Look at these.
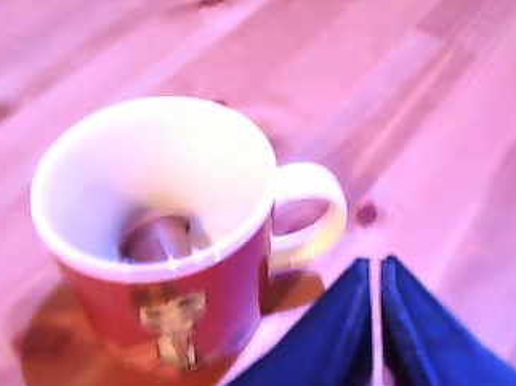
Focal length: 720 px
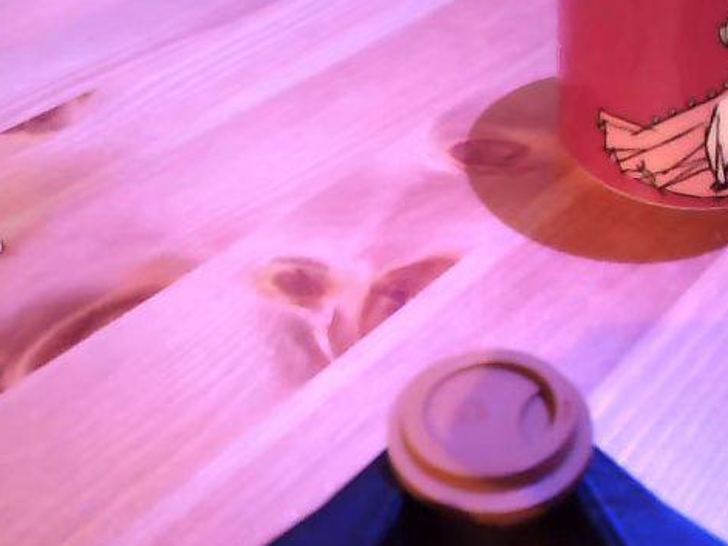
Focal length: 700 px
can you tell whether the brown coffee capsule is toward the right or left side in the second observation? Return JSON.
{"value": "right"}
